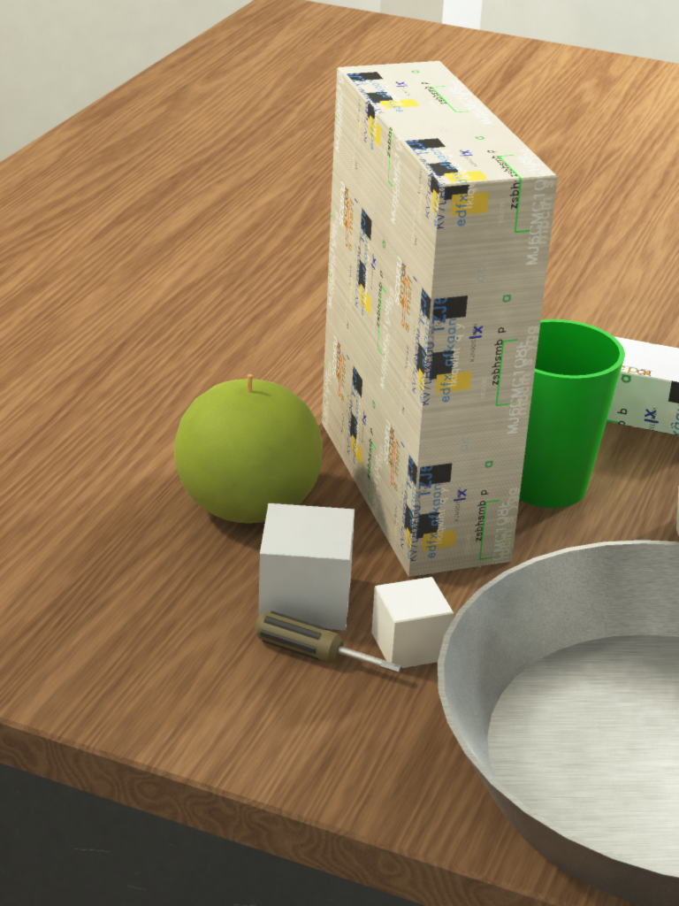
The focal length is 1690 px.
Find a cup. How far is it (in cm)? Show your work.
Pixel: (568, 410)
Edges: (562, 507), (584, 324)
Size in pixels = sqrt((584 - 562)**2 + (507 - 324)**2) = 184 px
Physical size ~ 10.7 cm
Distance from the camera = focal length * physical size / size in pixels = 1690 * 10.7 / 184 = 98.3 cm
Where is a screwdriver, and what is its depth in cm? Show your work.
Pixel: (309, 640)
Edges: (257, 622), (400, 669)
Size in pixels = sqrt((400 - 257)**2 + (669 - 622)**2) = 151 px
Physical size ~ 7.8 cm
Distance from the camera = focal length * physical size / size in pixels = 1690 * 7.8 / 151 = 87.3 cm
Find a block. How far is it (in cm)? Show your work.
Pixel: (410, 621)
Edges: (406, 582), (419, 665)
Size in pixels = sqrt((419 - 406)**2 + (665 - 582)**2) = 84 px
Physical size ~ 4.2 cm
Distance from the camera = focal length * physical size / size in pixels = 1690 * 4.2 / 84 = 84.5 cm
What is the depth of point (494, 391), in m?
0.87
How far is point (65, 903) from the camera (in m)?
1.75
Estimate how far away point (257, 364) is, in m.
1.11
